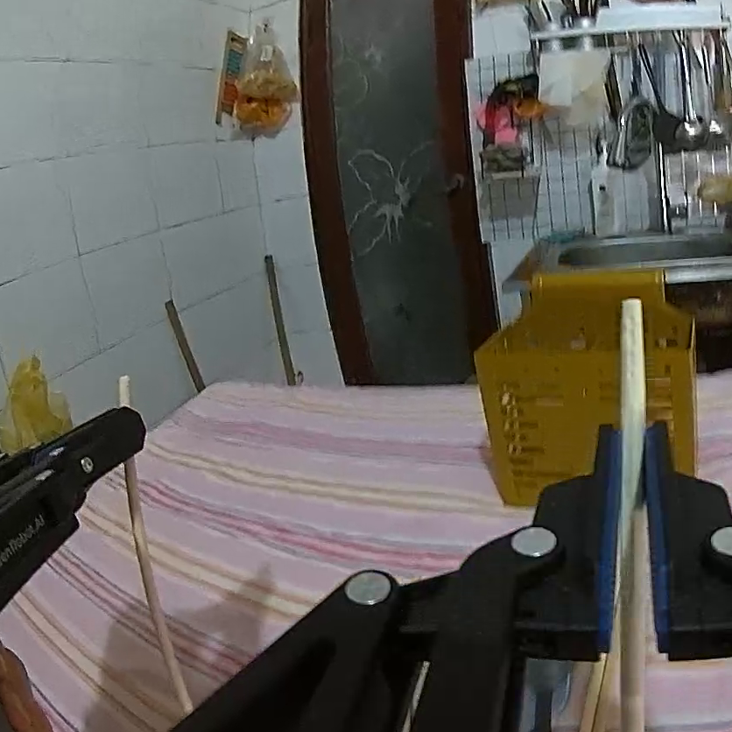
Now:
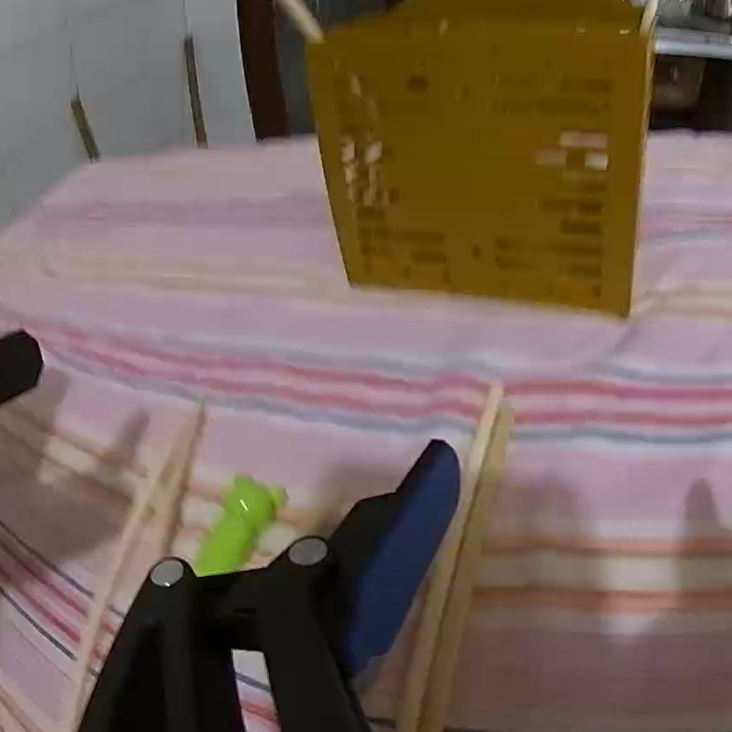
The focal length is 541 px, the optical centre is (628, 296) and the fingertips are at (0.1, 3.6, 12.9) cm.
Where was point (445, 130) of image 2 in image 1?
[569, 414]
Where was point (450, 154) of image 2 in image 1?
[573, 427]
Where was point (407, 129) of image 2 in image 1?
[544, 411]
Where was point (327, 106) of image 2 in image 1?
[491, 399]
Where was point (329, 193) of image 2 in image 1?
[491, 448]
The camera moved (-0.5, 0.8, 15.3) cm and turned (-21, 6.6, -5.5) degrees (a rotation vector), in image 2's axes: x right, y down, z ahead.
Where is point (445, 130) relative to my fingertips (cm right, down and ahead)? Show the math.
Match in image 1: (569, 414)
Lens distortion: too large to triangulate
Depth ≈ 20.7 cm
Right of the camera ≈ -7.6 cm
Down from the camera ≈ -6.9 cm
From the fingertips = (right, down, depth) − fingertips = (-7.6, -6.9, 20.7) − (0.1, 3.6, 12.9) = (-7.7, -10.5, 7.8) cm
Between the fingers? no
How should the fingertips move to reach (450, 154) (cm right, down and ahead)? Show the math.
Match in image 1: (573, 427)
Lens distortion: too large to triangulate
Depth ≈ 21.4 cm
Right of the camera ≈ -7.5 cm
Down from the camera ≈ -6.0 cm
From the fingertips = (right, down, depth) − fingertips = (-7.5, -6.0, 21.4) − (0.1, 3.6, 12.9) = (-7.6, -9.6, 8.5) cm
Between the fingers? no
